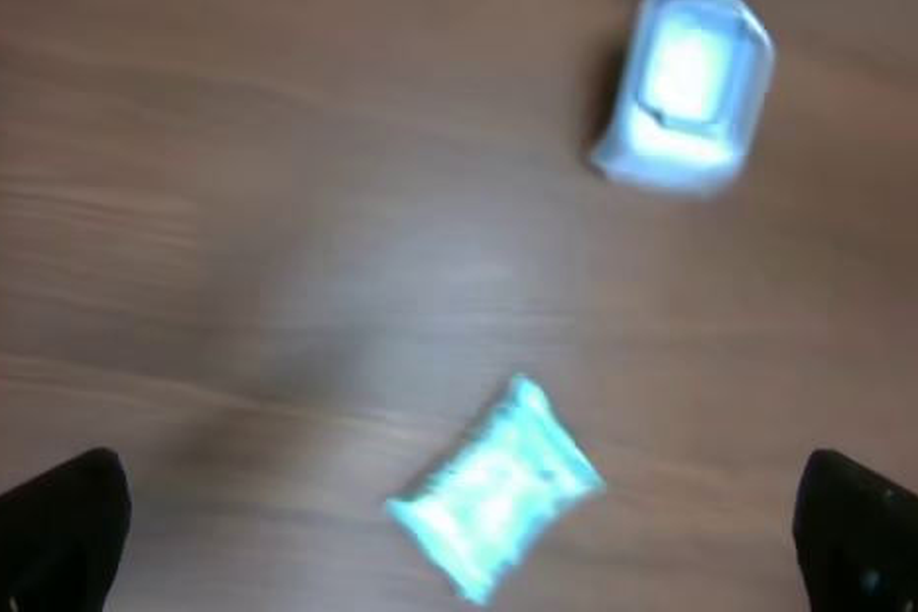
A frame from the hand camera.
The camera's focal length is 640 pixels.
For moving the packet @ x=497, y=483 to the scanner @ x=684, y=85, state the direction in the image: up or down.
up
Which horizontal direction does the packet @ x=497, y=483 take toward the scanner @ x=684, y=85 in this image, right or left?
right
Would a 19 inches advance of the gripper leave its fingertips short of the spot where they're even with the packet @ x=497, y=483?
no
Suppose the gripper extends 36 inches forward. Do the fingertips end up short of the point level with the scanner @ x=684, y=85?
no
